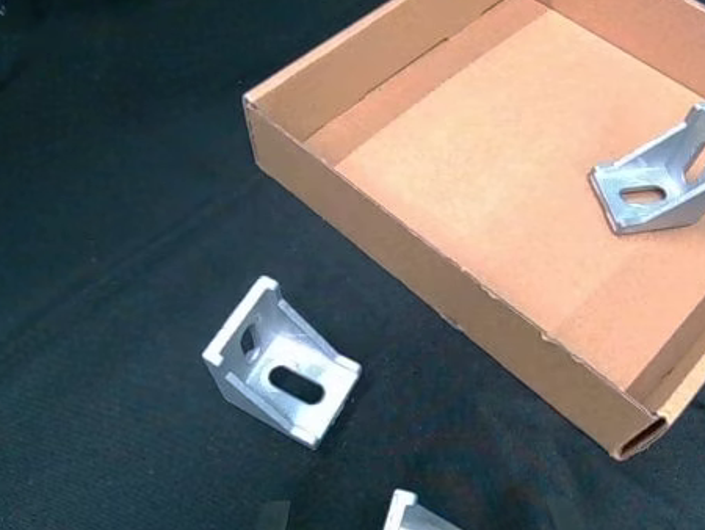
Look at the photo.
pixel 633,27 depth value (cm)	33
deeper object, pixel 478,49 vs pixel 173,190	pixel 478,49
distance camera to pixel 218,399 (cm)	23
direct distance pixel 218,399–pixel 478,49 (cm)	23
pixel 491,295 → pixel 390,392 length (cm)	5
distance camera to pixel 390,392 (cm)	23
